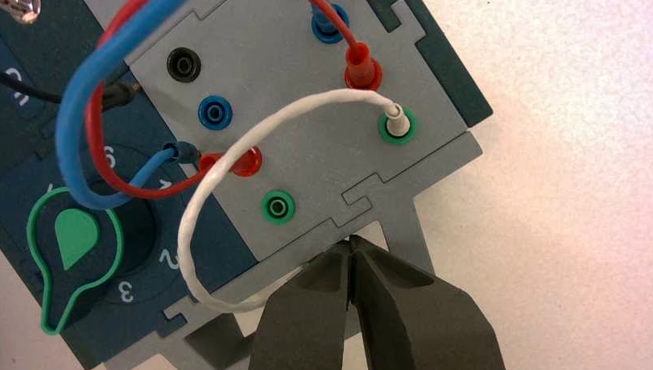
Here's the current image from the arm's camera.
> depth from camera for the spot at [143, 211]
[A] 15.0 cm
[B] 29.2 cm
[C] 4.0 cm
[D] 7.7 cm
[A]
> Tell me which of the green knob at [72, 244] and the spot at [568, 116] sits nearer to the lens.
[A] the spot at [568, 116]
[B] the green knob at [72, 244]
[B]
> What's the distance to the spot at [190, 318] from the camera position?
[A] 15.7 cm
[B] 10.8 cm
[A]
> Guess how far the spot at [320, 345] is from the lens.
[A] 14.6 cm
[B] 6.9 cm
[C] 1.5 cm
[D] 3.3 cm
[B]
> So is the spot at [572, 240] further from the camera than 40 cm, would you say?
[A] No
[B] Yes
[A]
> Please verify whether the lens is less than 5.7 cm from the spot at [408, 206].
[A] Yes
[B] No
[B]
